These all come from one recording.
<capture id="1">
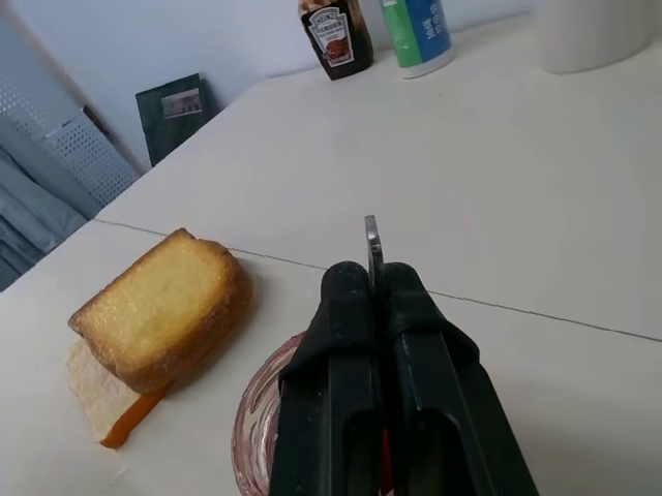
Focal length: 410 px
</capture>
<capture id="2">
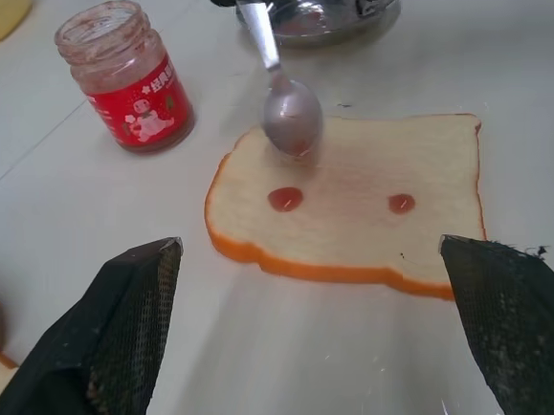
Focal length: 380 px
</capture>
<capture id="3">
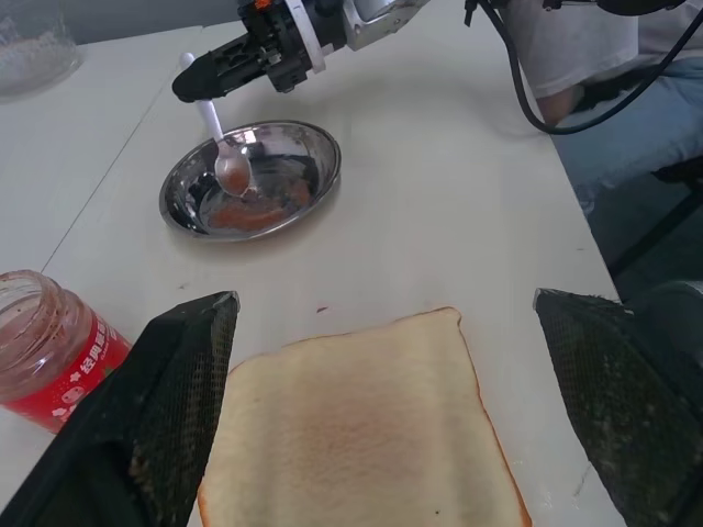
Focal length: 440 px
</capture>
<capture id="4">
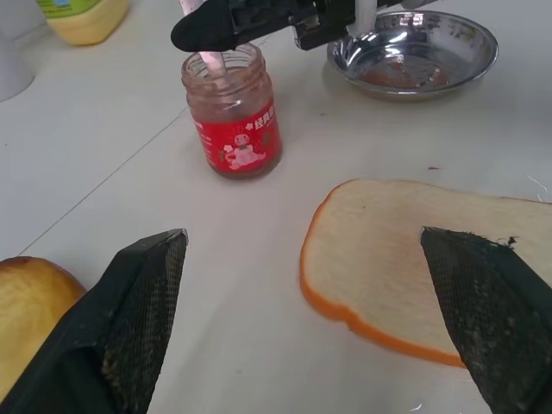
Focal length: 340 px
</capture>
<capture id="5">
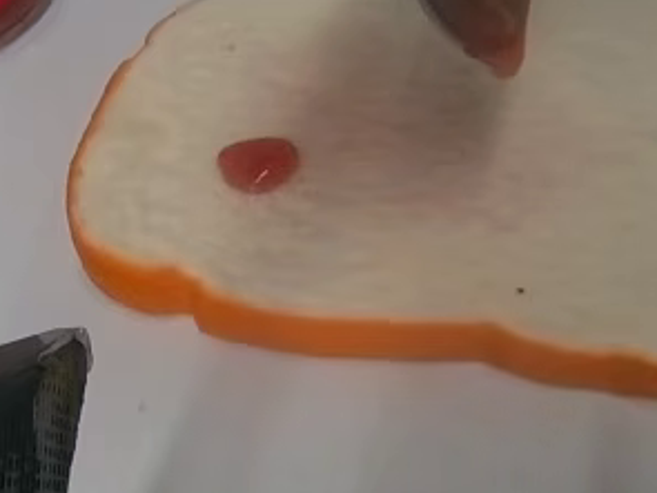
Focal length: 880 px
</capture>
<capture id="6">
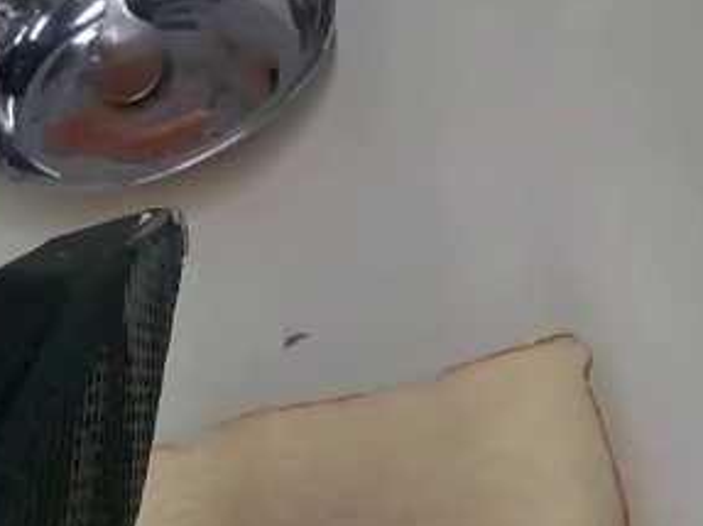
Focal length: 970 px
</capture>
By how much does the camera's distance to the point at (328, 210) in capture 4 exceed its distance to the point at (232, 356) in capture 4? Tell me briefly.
About 3.6 centimetres.
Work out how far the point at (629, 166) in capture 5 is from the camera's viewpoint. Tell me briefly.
18.4 centimetres from the camera.
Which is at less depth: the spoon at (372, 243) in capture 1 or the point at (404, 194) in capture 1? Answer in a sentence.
It looks like the spoon at (372, 243) in capture 1 is nearer.
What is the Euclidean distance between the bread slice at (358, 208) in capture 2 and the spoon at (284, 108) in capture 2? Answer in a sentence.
The distance is about 6.0 centimetres.
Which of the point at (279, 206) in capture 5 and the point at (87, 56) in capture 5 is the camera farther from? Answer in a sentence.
The point at (87, 56) in capture 5 is further.
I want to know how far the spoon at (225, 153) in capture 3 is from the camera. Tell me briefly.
About 33.8 centimetres.
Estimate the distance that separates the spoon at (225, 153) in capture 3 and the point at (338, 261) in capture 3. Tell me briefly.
About 13.6 centimetres.
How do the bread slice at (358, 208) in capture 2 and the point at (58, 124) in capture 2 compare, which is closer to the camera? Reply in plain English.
The bread slice at (358, 208) in capture 2, by the look of it.
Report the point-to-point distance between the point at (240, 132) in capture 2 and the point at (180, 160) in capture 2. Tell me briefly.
roughly 4.4 centimetres
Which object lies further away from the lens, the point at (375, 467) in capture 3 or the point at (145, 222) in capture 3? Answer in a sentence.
That's the point at (145, 222) in capture 3.
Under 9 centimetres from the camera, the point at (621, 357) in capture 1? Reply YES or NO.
NO
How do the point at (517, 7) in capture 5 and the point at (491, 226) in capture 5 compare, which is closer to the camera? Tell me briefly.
Going with the point at (517, 7) in capture 5.
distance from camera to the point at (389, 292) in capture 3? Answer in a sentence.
I'd say 25.8 centimetres.
